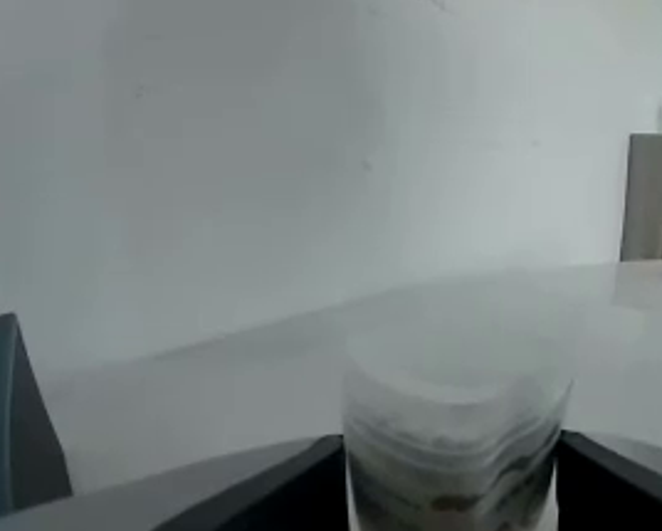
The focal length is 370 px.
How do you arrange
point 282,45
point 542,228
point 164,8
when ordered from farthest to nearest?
point 542,228, point 282,45, point 164,8

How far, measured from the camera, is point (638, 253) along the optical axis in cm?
85.4

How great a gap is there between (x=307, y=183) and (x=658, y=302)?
15.46 inches

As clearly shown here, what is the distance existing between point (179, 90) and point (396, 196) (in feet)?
0.70

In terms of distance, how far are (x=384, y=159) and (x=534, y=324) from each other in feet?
0.69

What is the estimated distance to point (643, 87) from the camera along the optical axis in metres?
0.90

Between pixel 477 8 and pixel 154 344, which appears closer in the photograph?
pixel 154 344

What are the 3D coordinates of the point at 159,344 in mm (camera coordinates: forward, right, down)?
(271, -123, 55)

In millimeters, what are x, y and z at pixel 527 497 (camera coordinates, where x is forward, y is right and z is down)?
(69, 41, 54)

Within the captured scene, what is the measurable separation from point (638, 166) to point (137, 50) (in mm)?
1174

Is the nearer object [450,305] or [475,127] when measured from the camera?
[450,305]

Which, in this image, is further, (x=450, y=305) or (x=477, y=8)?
(x=477, y=8)

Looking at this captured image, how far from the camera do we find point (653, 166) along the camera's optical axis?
0.78 metres

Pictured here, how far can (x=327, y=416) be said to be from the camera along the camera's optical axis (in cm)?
19.4

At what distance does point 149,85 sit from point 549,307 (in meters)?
0.38

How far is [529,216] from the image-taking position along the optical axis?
1.752 feet

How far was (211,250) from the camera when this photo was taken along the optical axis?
0.28 m

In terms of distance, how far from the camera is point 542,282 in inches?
16.37

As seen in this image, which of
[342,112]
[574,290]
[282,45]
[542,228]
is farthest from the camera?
[542,228]

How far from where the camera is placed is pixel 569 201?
61.9 cm

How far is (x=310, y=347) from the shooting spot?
10.80 inches

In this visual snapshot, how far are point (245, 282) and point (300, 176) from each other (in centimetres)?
9.4

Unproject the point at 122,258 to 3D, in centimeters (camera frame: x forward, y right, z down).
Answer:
(24.7, -13.7, -0.4)
